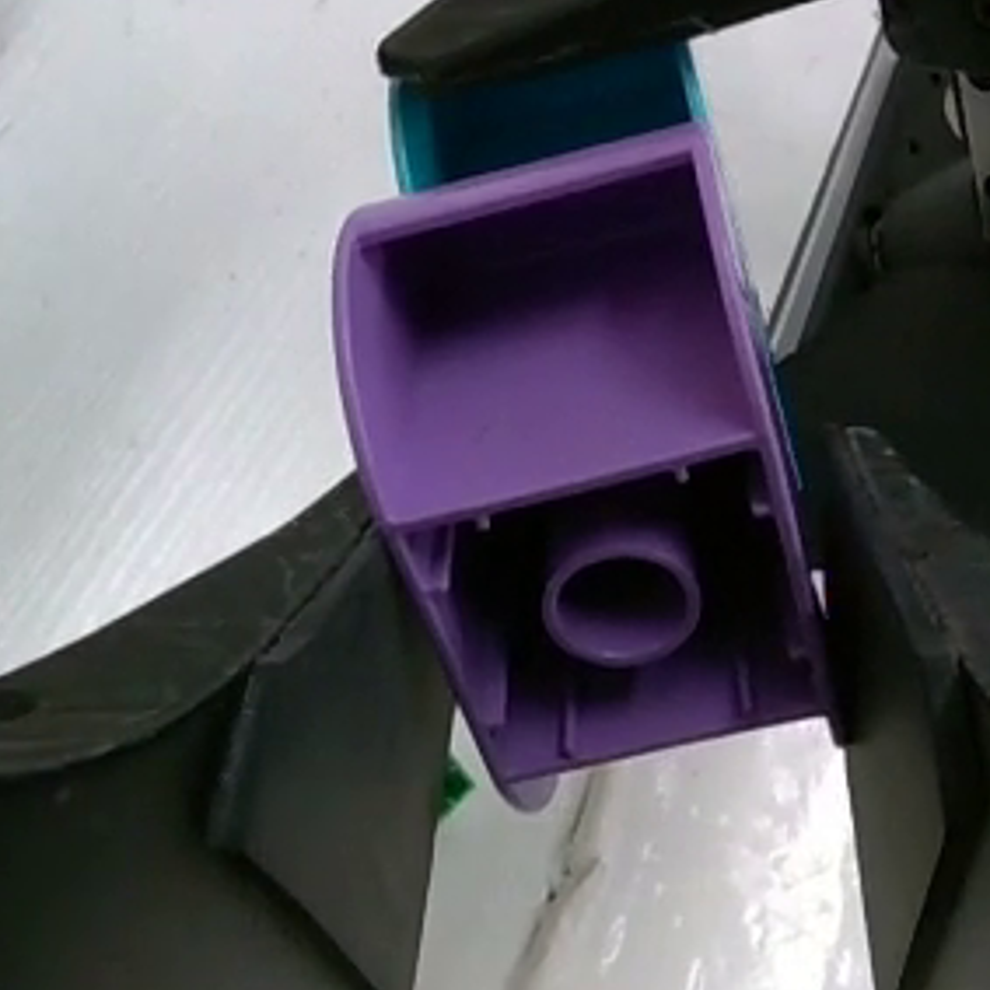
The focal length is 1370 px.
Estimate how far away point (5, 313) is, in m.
0.323
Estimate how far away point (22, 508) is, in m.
0.312
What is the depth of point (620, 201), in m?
0.124
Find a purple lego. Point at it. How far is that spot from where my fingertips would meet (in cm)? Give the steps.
Where the fingertips would meet: at (641, 452), depth ≈ 14.9 cm
Purple lego: at (550, 337), depth ≈ 12.2 cm
Ahead = object depth - fingertip depth = 12.2 - 14.9 = -2.7 cm
Right of the fingertips ≈ -0.7 cm
Down from the fingertips ≈ -1.3 cm
Straight-line distance = √(ahead² + right² + down²) = √((-2.7)² + (-0.7)² + (-1.3)²) = 3.1 cm
